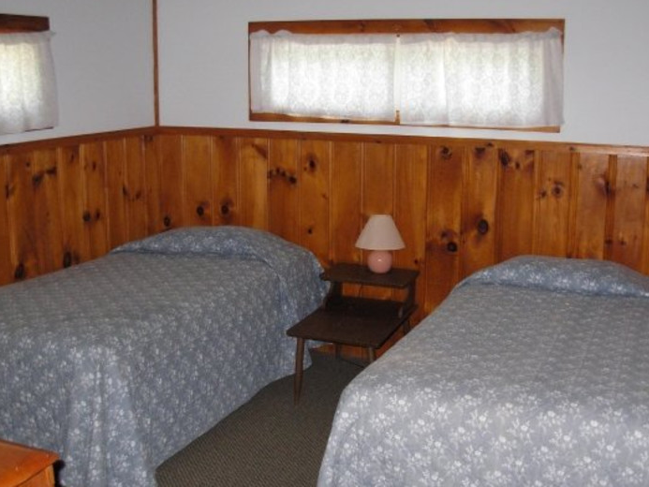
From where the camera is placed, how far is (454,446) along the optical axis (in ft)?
8.06

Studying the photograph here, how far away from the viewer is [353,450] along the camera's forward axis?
257 centimetres

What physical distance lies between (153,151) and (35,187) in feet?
2.90

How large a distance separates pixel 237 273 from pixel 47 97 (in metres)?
1.16

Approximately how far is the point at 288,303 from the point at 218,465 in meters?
0.98

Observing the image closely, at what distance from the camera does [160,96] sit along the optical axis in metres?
4.66

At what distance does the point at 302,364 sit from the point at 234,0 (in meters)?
1.89

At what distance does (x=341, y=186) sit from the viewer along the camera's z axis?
14.1 feet

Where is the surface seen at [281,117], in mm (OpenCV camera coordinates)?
(-217, -635, 4392)

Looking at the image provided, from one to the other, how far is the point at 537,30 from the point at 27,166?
232 cm

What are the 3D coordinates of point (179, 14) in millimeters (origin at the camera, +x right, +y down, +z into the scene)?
(-757, -1194, 4535)

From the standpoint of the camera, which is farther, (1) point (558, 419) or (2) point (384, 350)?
(2) point (384, 350)

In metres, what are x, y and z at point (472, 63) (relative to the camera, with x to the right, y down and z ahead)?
(0.67, -0.81, 3.94)

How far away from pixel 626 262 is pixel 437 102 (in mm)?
1111

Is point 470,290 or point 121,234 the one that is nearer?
point 470,290

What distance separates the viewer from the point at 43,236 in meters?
3.96

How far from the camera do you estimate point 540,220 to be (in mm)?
3990

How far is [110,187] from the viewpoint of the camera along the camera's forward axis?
4.38 m

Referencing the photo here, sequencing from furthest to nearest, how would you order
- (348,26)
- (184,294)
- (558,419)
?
1. (348,26)
2. (184,294)
3. (558,419)

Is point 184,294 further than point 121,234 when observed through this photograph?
No

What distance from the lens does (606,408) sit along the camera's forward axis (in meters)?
2.39

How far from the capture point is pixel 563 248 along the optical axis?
3.98 m

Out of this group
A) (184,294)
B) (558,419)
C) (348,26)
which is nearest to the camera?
(558,419)
